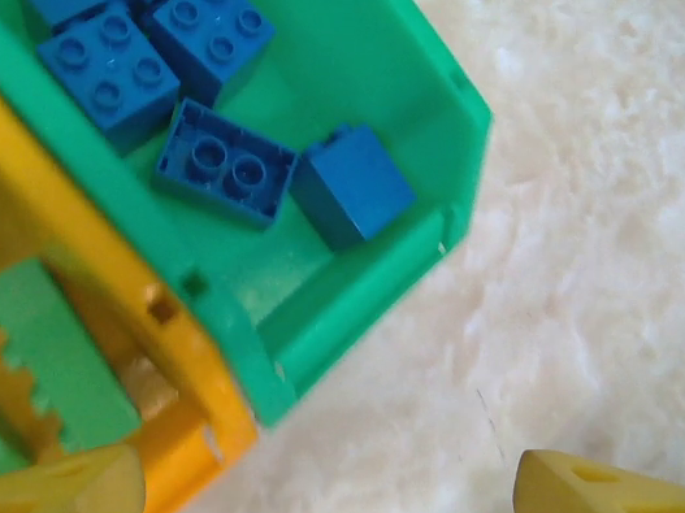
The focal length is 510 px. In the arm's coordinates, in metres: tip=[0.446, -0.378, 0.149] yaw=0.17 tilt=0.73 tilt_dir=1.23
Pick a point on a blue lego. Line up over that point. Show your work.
Blue lego: pixel (350, 188)
Going straight down, the gripper lands at: (234, 431)
Offset right in the picture ~ 0.045 m
Offset up in the picture ~ 0.089 m
Picture right, in the arm's axes = (cos(yaw), sin(yaw)) = (cos(0.17), sin(0.17)) = (0.986, 0.169)
Picture up, in the arm's axes = (-sin(yaw), cos(yaw)) = (-0.169, 0.986)
Move = offset right * picture right + offset up * picture up = 0.045 * (0.986, 0.169) + 0.089 * (-0.169, 0.986) = (0.029, 0.095) m
New position = tip + move = (0.446, -0.378) + (0.029, 0.095) = (0.475, -0.283) m
Distance to move = sqrt(0.029**2 + 0.095**2) = 0.099 m
Lined up before moving (within 0.02 m)? 0.099 >= 0.02, so no
